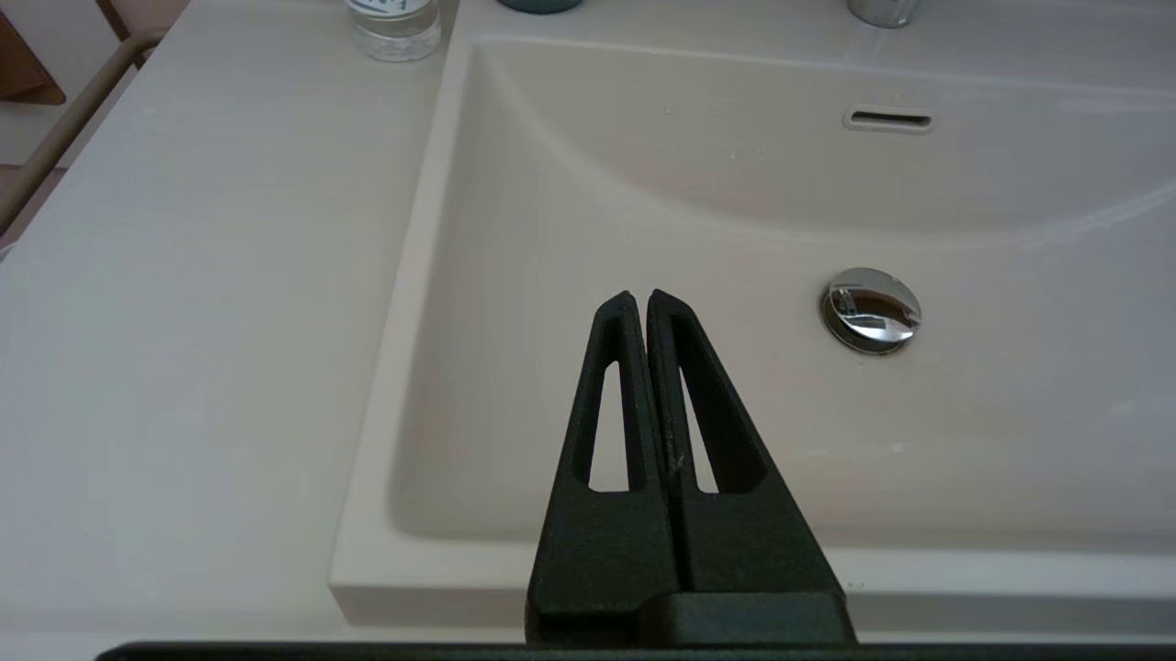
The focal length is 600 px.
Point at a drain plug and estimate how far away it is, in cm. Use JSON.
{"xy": [872, 309], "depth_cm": 39.9}
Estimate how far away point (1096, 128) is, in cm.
41.5
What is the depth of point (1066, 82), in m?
0.398
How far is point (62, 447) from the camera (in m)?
0.302
